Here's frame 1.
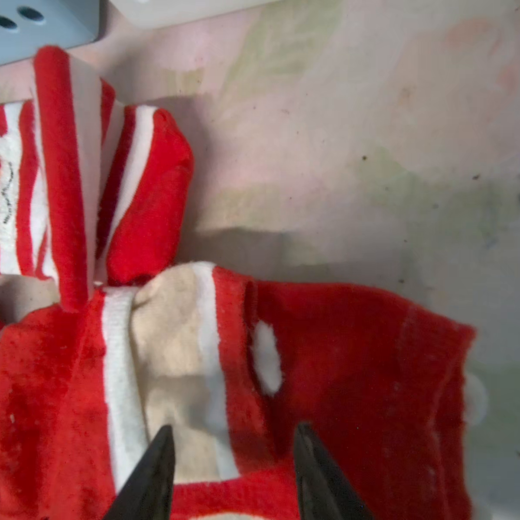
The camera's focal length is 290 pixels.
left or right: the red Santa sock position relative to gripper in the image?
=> Left
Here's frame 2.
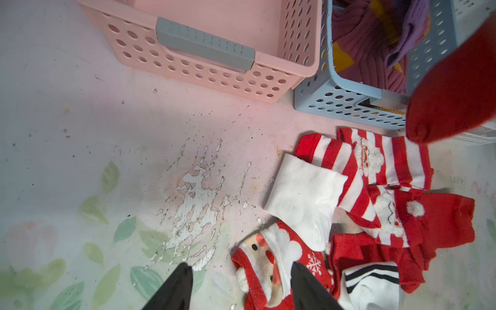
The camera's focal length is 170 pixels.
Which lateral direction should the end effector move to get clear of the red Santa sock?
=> Left
